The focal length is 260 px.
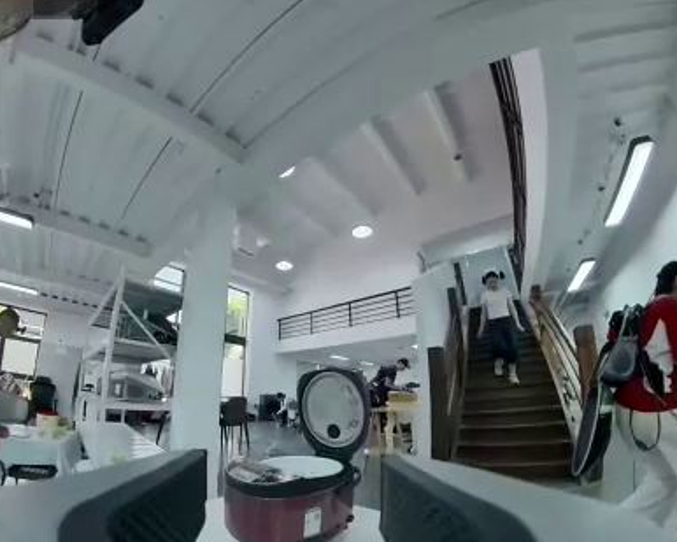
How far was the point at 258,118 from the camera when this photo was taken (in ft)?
5.69

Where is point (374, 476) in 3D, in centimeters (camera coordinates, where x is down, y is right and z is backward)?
(201.6, 44.3, -218.5)

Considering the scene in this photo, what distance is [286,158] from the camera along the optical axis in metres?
1.78

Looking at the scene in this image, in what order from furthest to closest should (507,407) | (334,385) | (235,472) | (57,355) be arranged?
(57,355), (507,407), (334,385), (235,472)

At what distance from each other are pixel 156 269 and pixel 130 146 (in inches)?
69.62

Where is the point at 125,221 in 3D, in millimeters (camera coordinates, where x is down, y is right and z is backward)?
(-658, -2326, -2418)

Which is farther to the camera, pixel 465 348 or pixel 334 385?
pixel 465 348

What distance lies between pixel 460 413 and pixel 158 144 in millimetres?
4082

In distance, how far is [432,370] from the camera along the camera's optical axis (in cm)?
248.4

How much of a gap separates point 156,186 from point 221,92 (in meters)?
1.17

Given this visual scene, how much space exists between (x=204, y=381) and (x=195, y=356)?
171 millimetres

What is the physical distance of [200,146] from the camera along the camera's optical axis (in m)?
1.63

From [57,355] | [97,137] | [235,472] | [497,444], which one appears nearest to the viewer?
[235,472]

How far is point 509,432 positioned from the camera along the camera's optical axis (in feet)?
7.50

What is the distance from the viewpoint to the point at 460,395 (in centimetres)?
314.4

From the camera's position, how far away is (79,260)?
2.94 m

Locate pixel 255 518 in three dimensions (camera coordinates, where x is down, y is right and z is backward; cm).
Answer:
(48.8, -14.9, -36.6)

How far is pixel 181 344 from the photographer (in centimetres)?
149.3

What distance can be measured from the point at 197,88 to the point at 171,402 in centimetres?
221.8

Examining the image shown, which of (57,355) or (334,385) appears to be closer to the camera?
(334,385)

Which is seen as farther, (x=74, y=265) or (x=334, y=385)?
(x=74, y=265)

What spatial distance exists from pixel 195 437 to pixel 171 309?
100.6cm

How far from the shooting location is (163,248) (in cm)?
255.9
